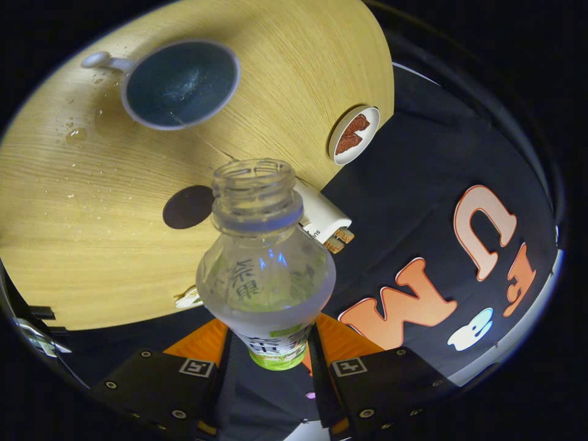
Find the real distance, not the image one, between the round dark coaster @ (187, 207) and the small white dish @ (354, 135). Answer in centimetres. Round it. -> roughly 43 centimetres
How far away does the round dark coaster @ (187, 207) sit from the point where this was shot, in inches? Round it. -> 11 inches.
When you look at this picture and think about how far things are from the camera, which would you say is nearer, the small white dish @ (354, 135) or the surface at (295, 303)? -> The surface at (295, 303), by the look of it.
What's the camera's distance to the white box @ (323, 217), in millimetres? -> Somewhere near 413 millimetres.
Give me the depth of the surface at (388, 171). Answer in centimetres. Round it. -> 62 centimetres or so.
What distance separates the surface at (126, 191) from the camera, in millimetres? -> Estimated at 183 millimetres.
